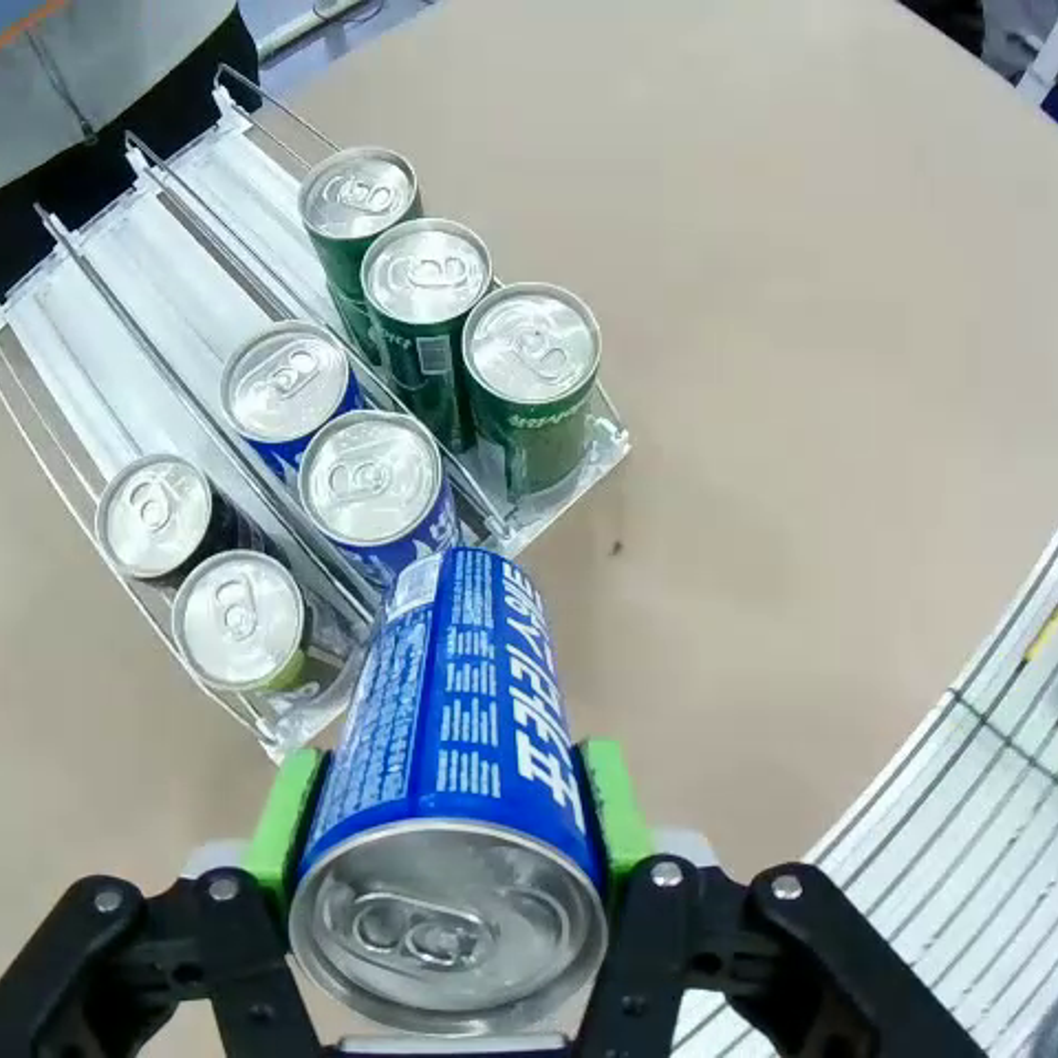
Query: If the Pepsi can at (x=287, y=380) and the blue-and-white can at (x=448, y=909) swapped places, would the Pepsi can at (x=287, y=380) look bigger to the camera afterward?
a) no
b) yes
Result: b) yes
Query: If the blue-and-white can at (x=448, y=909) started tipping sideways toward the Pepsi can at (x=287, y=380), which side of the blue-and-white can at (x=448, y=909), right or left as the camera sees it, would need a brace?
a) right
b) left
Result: b) left
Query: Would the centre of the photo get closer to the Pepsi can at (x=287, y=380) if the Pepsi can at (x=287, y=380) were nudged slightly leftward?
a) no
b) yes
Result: a) no
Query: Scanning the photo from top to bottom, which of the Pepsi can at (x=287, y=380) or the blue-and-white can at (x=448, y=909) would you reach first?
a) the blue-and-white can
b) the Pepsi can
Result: b) the Pepsi can
